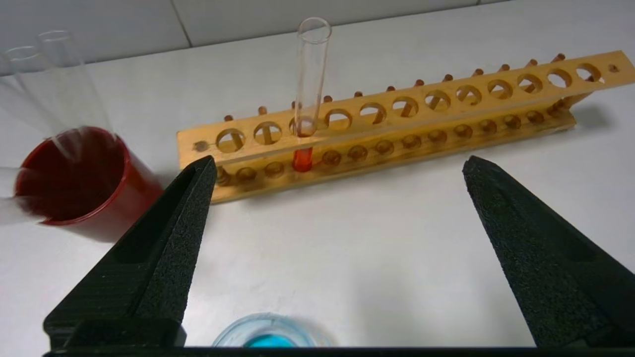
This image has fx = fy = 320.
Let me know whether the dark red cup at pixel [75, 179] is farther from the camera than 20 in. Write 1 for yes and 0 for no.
0
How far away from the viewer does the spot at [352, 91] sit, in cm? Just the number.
38.8
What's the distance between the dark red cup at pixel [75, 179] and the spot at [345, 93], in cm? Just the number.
28.8
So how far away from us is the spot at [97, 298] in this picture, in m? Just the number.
0.066
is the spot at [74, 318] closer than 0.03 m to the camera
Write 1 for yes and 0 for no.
0
